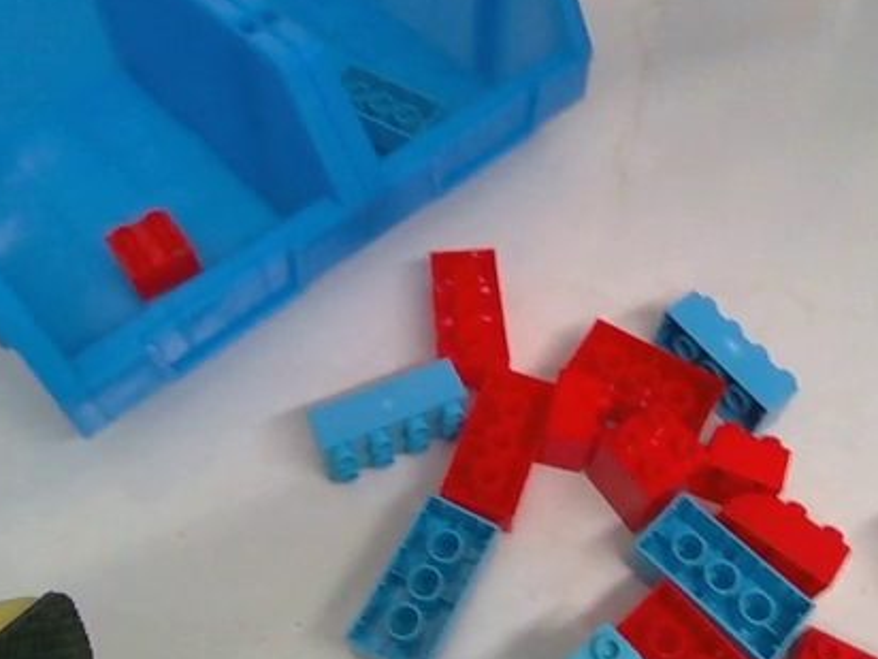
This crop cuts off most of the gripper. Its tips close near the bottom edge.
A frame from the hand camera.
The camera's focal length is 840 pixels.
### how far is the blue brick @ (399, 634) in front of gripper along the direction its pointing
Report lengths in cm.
15.6 centimetres.

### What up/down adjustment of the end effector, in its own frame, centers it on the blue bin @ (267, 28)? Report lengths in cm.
Up by 3.3 centimetres.

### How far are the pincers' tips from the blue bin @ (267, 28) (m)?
0.310 metres.

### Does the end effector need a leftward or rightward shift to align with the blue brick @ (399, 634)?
Left.

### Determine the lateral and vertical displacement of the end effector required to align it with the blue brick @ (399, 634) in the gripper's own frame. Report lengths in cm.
Left by 3.1 centimetres / down by 16.1 centimetres.

